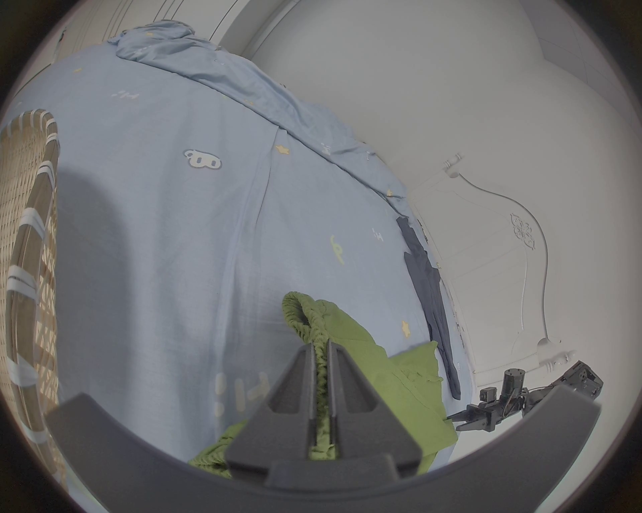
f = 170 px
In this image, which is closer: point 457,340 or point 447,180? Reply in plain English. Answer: Point 457,340, by the look of it.
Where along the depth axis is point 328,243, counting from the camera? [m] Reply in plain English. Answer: Point 328,243 sits about 0.274 meters away.
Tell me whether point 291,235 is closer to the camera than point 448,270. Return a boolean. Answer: true
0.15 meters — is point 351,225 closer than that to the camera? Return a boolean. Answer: false
